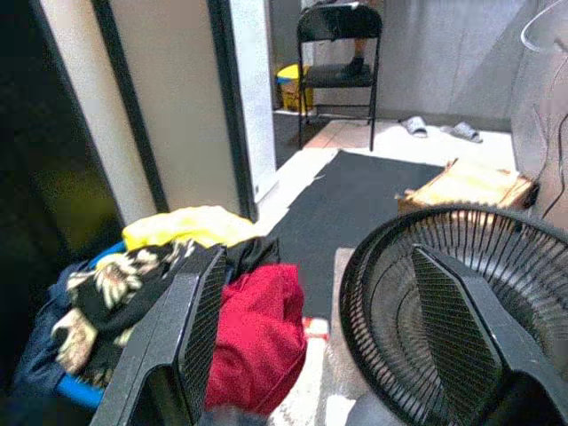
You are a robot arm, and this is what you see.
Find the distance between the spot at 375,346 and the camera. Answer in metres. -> The spot at 375,346 sits about 0.508 metres away.
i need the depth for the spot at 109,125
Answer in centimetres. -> Roughly 92.0 centimetres from the viewpoint.
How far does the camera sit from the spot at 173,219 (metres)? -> I'd estimate 0.549 metres.
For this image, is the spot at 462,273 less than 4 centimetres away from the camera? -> No.
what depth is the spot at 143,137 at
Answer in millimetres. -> About 1007 millimetres from the camera.
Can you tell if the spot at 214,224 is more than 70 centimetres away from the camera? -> No.
